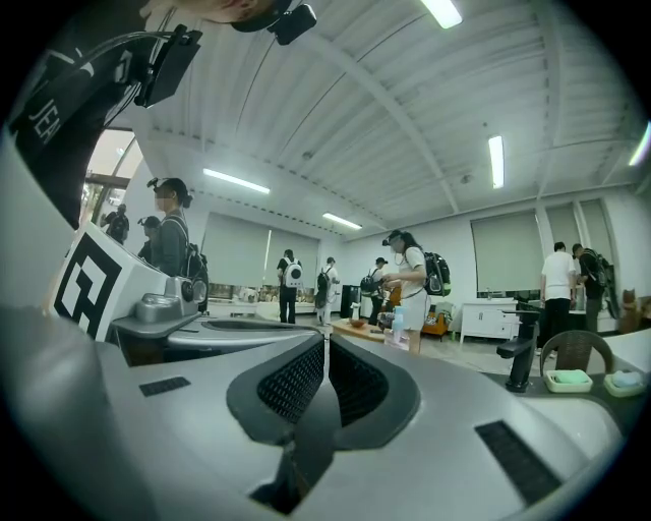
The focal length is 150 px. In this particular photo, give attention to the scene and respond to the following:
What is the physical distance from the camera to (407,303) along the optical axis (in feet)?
4.003

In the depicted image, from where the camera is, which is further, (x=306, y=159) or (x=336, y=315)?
(x=336, y=315)

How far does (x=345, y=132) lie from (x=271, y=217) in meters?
3.173

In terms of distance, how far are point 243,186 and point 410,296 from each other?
3.554 metres

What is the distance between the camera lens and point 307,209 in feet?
12.613

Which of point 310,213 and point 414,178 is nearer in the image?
point 414,178

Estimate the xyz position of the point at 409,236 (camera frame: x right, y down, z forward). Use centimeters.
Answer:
(81.5, -23.4, 139.8)

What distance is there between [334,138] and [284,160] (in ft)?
2.937

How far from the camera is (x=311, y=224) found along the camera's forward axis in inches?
190.78

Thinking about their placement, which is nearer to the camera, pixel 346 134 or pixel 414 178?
pixel 346 134

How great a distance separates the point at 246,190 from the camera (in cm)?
304.2

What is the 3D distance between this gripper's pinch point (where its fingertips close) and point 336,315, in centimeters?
443.7

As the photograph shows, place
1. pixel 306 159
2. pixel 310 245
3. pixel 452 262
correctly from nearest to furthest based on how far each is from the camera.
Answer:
pixel 306 159 → pixel 452 262 → pixel 310 245

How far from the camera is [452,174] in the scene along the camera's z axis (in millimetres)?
1963

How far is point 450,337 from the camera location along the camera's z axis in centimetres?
246.5

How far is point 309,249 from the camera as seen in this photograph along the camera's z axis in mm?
5013

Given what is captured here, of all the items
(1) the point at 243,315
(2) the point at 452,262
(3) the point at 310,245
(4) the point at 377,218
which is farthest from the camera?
(3) the point at 310,245

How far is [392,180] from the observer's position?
246.3 cm

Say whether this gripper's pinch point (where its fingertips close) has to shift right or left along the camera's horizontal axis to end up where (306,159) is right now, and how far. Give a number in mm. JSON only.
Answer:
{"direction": "left", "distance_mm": 309}

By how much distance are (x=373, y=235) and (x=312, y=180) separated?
2.762 metres

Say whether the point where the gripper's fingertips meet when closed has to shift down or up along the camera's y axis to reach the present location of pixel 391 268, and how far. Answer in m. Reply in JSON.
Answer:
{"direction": "down", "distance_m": 0.165}

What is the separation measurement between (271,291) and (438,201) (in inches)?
189.65

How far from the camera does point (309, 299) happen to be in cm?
487.1

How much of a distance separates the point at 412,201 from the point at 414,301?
2726mm

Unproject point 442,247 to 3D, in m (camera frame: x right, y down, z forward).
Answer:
(2.726, -0.295, 3.097)

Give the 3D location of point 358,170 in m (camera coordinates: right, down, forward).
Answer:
(0.534, -1.511, 2.337)

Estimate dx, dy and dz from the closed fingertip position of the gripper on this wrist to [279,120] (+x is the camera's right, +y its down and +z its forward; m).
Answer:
(-0.580, -1.782, 1.357)
